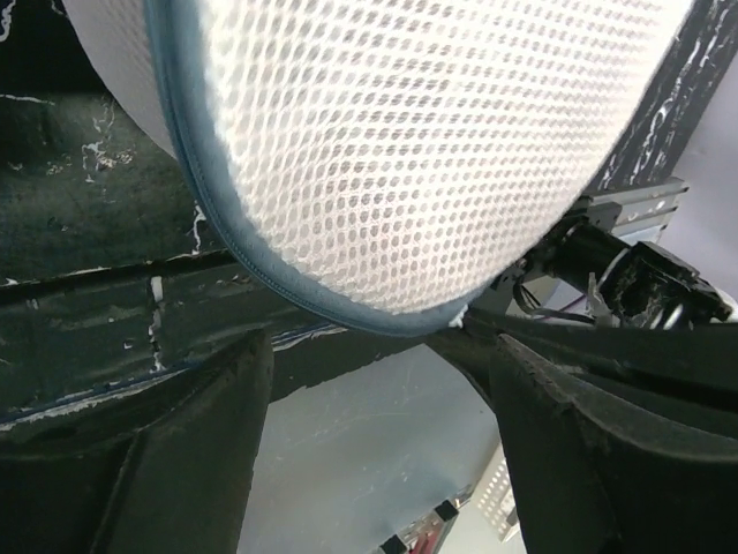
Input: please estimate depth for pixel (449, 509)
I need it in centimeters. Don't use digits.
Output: Seventy-six centimetres
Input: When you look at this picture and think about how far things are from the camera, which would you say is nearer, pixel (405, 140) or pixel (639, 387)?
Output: Pixel (405, 140)
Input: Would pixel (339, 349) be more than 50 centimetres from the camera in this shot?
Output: No
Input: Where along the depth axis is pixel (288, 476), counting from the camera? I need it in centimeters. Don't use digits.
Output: Forty-two centimetres
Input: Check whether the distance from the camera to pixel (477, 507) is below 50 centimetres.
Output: No
